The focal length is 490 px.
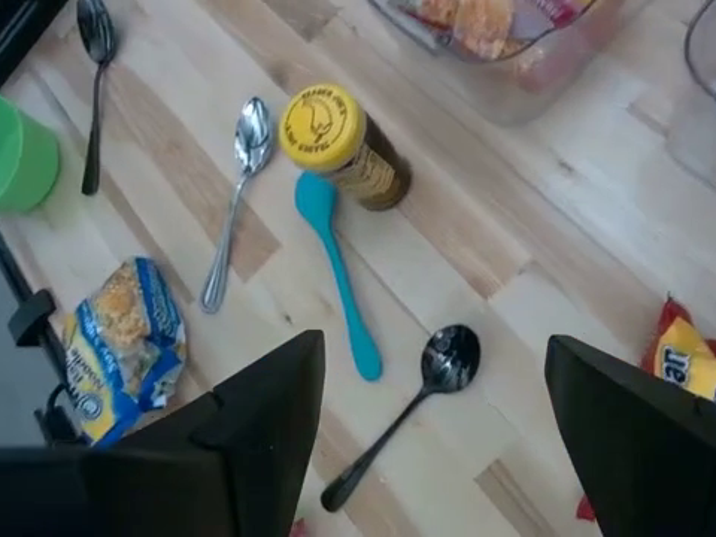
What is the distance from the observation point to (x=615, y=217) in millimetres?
302

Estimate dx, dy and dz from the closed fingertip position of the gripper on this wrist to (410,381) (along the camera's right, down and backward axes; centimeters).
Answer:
(1.9, 6.0, -23.3)

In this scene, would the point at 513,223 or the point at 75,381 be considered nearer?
the point at 513,223

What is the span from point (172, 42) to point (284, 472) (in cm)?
50.4

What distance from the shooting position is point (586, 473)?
8.5cm

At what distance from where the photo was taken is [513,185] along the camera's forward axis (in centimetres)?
33.2

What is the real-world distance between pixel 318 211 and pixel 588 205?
19.3cm

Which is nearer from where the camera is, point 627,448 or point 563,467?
point 627,448

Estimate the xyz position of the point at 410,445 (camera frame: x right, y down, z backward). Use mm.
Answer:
(37, 123, -335)

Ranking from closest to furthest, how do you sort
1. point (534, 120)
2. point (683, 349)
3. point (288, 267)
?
1. point (683, 349)
2. point (534, 120)
3. point (288, 267)

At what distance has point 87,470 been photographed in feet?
0.118

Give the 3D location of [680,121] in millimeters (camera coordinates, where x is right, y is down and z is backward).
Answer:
(206, -94, -294)

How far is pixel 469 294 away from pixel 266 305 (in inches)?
6.47

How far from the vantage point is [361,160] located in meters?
0.288

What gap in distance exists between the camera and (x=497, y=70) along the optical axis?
0.294m

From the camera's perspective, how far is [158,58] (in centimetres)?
48.7

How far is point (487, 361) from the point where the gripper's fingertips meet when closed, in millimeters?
229

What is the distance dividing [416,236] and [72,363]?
0.295 m

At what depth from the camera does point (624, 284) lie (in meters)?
0.295

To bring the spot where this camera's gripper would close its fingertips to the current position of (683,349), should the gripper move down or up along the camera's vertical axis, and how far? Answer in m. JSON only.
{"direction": "down", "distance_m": 0.024}

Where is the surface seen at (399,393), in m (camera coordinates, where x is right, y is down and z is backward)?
(0.030, 0.089, -0.344)

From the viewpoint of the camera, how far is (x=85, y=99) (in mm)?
522

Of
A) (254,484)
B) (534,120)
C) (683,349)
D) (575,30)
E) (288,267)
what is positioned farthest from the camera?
(288,267)

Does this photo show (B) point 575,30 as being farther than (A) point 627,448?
Yes

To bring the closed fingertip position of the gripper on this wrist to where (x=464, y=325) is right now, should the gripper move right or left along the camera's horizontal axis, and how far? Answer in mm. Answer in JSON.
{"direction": "right", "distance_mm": 51}

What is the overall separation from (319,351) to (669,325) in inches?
9.30

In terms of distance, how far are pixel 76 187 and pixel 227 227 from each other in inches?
7.83
